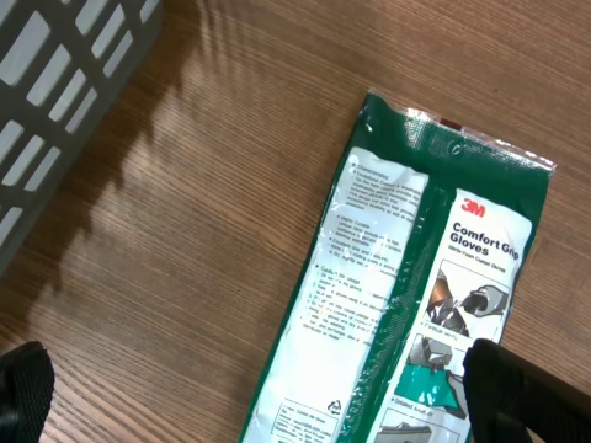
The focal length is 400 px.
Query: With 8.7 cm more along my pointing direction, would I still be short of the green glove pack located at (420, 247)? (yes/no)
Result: yes
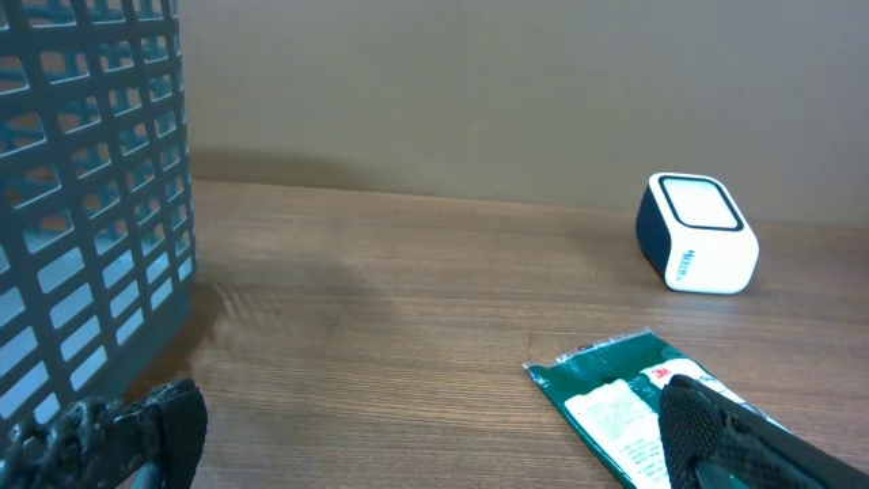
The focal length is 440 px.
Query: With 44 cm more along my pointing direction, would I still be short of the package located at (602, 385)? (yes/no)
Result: no
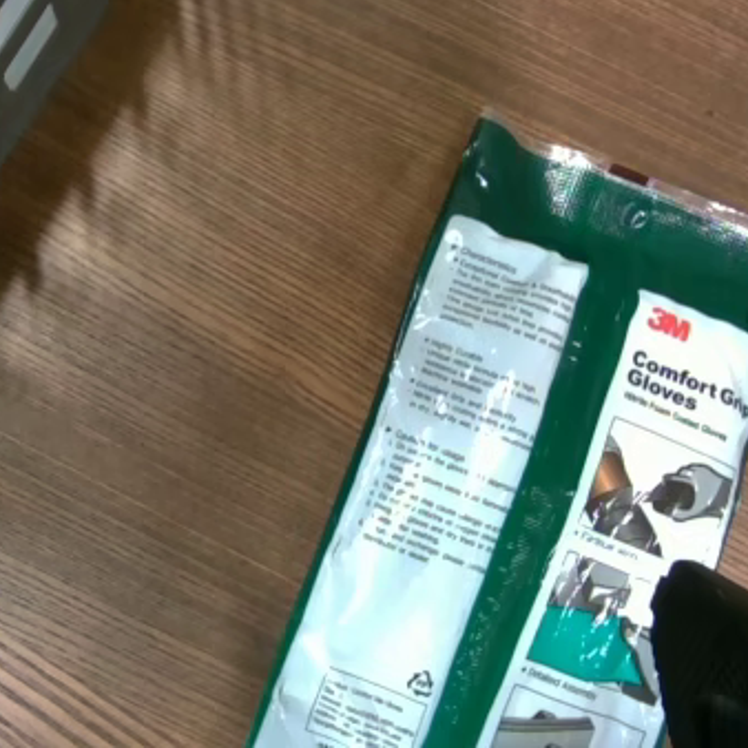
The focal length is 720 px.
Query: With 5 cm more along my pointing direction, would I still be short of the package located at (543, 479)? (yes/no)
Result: yes
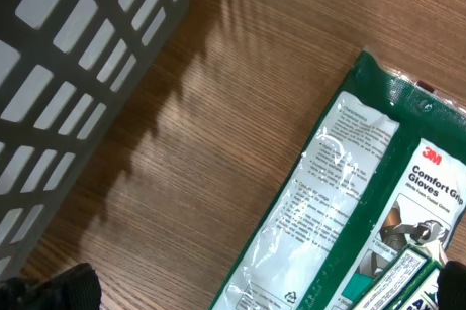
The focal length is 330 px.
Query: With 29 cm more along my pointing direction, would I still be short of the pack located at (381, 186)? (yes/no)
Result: no
